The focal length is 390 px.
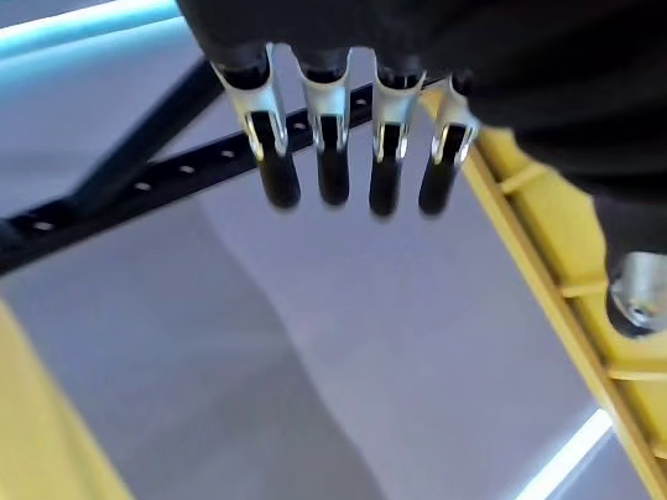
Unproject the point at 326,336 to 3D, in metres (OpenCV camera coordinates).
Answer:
(-0.015, 0.174, 0.766)

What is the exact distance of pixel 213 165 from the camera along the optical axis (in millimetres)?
523

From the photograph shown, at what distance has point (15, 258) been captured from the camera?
0.42 meters

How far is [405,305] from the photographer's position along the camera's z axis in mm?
832

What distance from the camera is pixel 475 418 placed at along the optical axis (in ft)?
2.64

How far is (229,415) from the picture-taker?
2.233ft

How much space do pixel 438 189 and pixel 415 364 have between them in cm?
70.5

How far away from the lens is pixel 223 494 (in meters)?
0.64

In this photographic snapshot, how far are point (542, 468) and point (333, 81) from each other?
3.293ft

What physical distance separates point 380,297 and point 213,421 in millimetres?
401

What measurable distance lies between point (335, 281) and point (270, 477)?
0.39m

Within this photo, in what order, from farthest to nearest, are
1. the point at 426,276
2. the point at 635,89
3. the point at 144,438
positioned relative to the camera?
the point at 426,276
the point at 144,438
the point at 635,89

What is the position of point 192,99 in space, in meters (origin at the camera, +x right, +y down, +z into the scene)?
(-0.147, -0.155, 0.432)

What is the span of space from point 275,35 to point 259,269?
71.7cm

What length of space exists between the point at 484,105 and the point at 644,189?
0.096 ft

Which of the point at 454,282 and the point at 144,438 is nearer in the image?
the point at 144,438

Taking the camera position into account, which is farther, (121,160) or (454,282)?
(454,282)

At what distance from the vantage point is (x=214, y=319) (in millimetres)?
720

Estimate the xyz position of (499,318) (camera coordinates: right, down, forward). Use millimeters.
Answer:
(393, 163, 889)

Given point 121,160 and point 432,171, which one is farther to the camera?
point 121,160

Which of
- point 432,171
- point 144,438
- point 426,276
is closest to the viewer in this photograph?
point 432,171

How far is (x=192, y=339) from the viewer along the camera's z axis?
700 millimetres

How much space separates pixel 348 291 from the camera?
0.81m
